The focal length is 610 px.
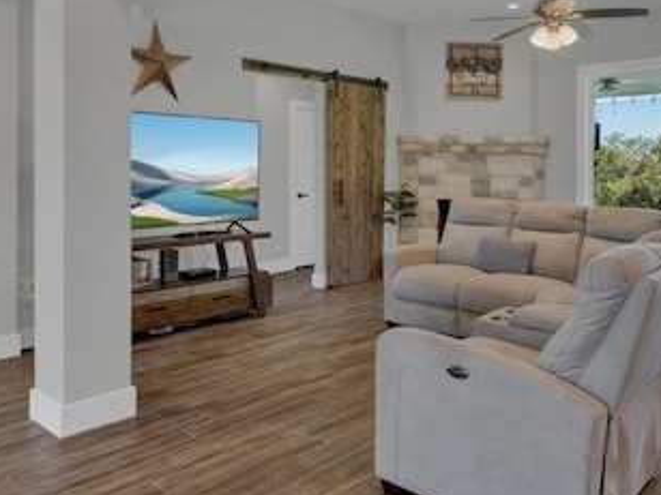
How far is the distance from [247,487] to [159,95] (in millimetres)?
3224

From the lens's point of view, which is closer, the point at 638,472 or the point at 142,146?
the point at 638,472

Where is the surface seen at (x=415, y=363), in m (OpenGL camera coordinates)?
(0.31, -0.40, -2.24)

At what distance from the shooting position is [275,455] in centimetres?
280

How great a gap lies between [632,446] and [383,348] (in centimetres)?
91

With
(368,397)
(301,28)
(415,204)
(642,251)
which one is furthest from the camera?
(415,204)

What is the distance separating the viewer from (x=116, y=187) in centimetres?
311

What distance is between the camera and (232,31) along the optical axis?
519cm

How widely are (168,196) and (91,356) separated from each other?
6.27 feet

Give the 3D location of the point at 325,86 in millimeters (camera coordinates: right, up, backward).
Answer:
(-45, 1634, -6044)

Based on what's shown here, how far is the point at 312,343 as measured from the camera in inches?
173

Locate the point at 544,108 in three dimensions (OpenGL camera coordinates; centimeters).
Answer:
(240, 157, -660)

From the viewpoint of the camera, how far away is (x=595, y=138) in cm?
646

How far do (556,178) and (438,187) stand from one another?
130 centimetres

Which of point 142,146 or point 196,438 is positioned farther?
point 142,146

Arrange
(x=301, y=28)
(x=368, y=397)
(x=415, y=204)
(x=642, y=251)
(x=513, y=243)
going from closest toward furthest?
(x=642, y=251) < (x=368, y=397) < (x=513, y=243) < (x=301, y=28) < (x=415, y=204)

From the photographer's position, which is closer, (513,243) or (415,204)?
(513,243)

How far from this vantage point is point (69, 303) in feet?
9.86

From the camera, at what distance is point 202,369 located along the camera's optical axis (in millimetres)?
3924

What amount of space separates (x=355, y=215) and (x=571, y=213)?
2.49m

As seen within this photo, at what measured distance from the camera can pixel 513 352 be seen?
245cm

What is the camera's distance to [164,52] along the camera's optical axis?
15.4ft

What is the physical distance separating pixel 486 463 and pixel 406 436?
13.1 inches
